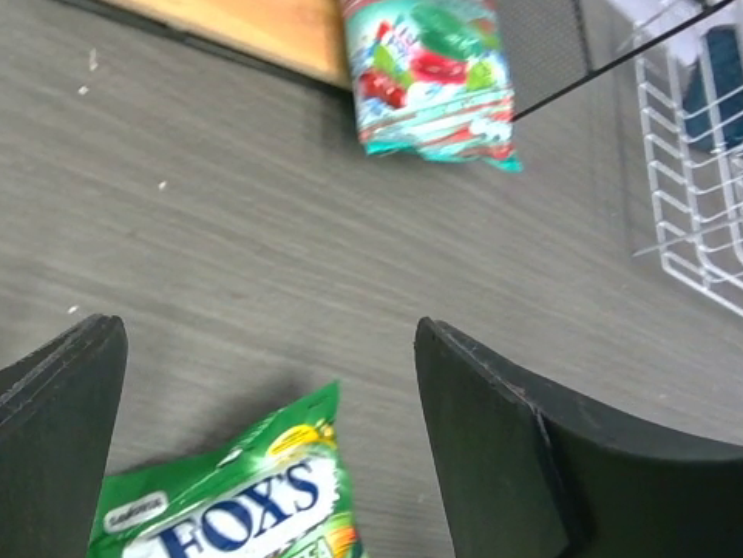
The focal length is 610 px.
Work out how far left or right the bag at (433,95) is from the claw. right by 9.2 centimetres
With 10 centimetres more along my pointing direction, would I still be short of the bag at (433,95)? yes
